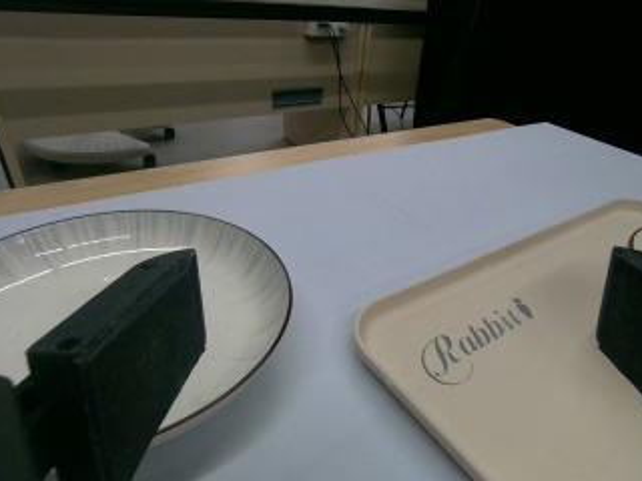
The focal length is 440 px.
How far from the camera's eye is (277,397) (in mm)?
216

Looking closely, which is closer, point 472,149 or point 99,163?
point 472,149

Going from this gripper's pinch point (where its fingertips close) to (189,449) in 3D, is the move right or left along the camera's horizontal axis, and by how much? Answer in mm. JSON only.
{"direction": "left", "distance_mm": 74}

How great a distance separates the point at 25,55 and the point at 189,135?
3.401ft

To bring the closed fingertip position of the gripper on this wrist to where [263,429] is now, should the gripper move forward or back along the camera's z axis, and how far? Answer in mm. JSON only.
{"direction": "forward", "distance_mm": 89}

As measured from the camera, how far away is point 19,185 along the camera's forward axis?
48.64 inches

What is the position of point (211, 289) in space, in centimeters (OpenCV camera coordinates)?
(-6.7, 3.0, 27.6)

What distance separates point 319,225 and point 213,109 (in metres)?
1.171

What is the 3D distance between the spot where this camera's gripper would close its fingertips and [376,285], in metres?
0.188

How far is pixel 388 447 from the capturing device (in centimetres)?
19.6

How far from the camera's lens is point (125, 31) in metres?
1.164

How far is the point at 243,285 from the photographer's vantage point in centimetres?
27.0

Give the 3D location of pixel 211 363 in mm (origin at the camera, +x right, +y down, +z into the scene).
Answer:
(-56, 64, 229)

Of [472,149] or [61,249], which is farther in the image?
[472,149]

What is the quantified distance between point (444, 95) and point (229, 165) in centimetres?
111.8

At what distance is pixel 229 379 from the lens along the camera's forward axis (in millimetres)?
212

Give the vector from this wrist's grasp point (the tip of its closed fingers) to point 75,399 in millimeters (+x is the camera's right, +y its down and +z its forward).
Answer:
(-51, 14, -51)

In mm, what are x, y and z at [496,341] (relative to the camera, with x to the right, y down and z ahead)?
(106, 61, 254)

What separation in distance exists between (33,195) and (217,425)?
327mm

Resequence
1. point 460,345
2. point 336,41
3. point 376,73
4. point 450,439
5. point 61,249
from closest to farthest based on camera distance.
point 450,439 → point 460,345 → point 61,249 → point 336,41 → point 376,73

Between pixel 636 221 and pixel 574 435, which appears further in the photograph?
pixel 636 221

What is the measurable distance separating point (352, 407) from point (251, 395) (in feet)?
0.163

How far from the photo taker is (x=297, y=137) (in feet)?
6.807

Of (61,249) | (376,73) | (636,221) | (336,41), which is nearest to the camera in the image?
(61,249)

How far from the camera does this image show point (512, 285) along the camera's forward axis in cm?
30.2

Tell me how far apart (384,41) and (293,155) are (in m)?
1.240

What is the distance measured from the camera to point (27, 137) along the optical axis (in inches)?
46.82
